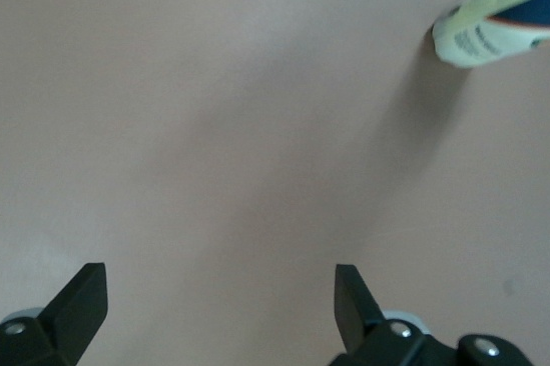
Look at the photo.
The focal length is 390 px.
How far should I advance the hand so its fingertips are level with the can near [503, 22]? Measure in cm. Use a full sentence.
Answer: The gripper's remaining advance to be level with the can near [503, 22] is 22.1 centimeters.
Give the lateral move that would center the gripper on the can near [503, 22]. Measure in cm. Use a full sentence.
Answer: The side-to-side move that centers the gripper on the can near [503, 22] is 25.8 centimeters right.
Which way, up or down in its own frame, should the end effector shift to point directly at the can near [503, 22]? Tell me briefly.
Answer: It's up in the gripper's frame.
